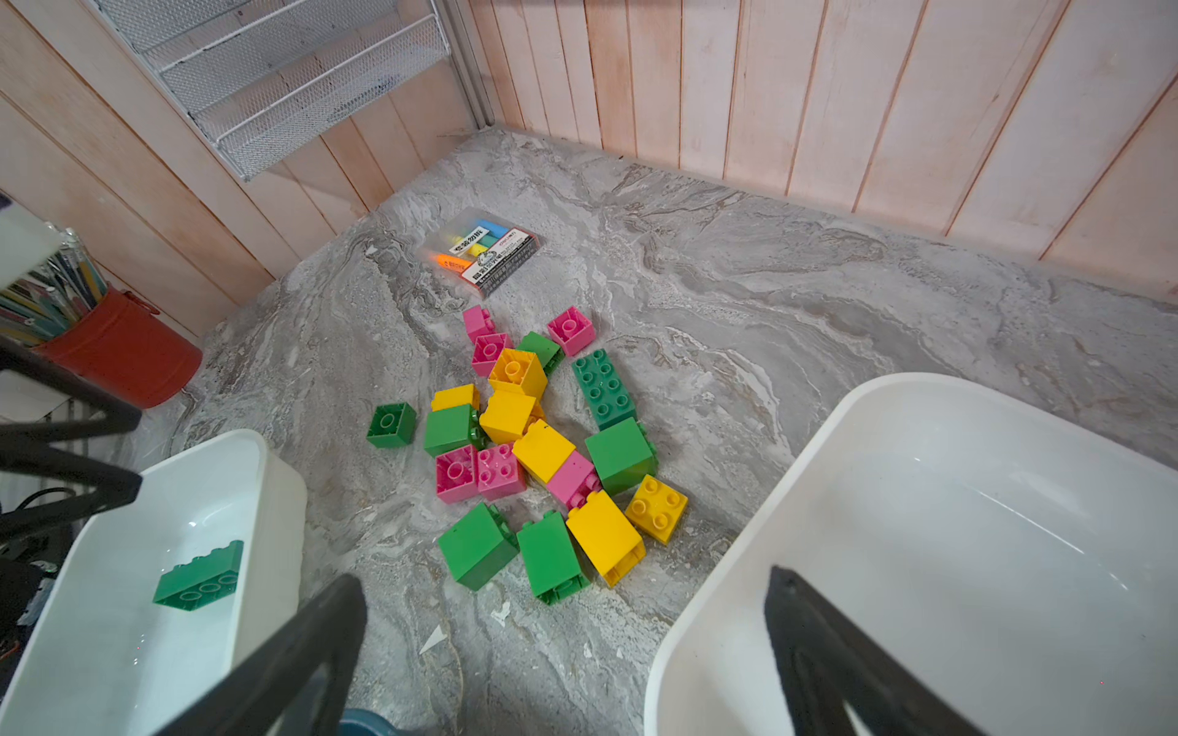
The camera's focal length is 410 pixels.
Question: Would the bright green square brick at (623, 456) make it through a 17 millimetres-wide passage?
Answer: No

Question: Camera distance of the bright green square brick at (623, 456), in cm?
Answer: ~28.0 centimetres

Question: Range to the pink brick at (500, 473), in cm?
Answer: ~30.7 centimetres

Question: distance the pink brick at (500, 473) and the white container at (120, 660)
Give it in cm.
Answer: ~31.5 centimetres

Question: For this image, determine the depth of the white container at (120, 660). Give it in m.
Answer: ~0.309 metres

